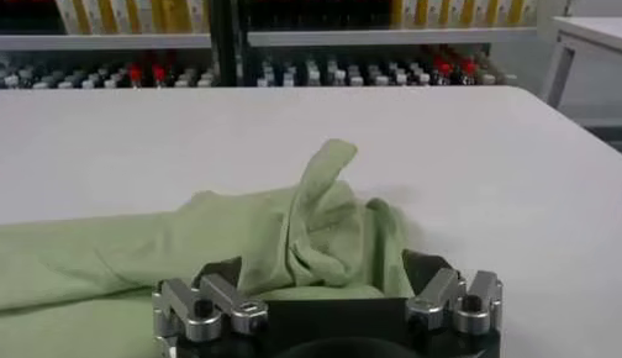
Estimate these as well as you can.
Relative to the camera, point column 501, row 93 sits at a depth of 21.5 inches.
Relative to the camera, point column 169, row 15 sits at a depth of 47.3 inches.
Relative to the camera, point column 256, row 64 sits at a depth of 52.6 inches.
Relative to the camera, point column 72, row 3 sits at a depth of 45.7 inches.
